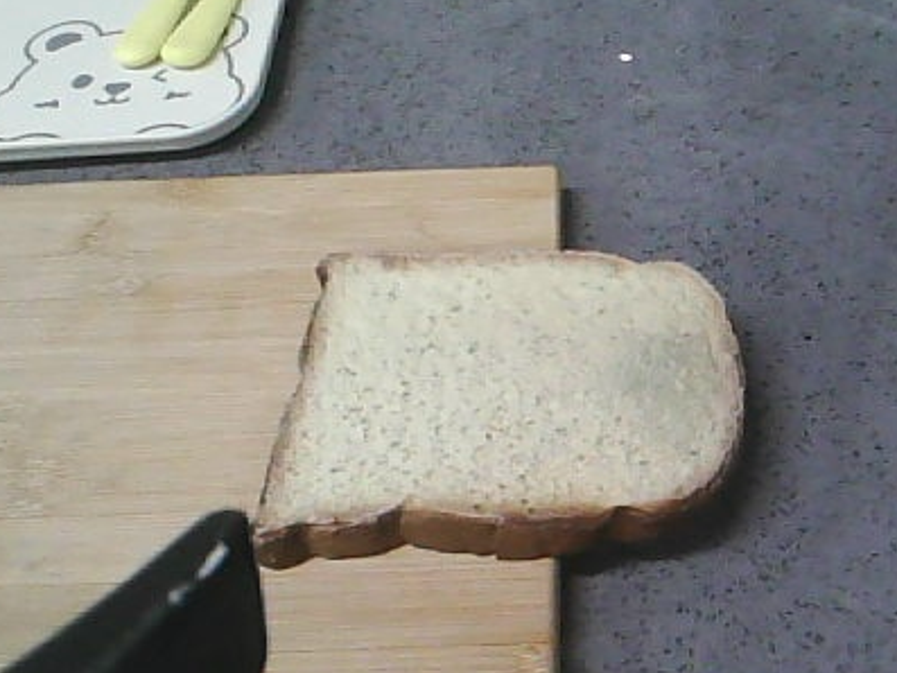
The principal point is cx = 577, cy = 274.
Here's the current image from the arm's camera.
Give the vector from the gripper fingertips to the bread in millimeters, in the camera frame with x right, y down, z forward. (-21, 6, 214)
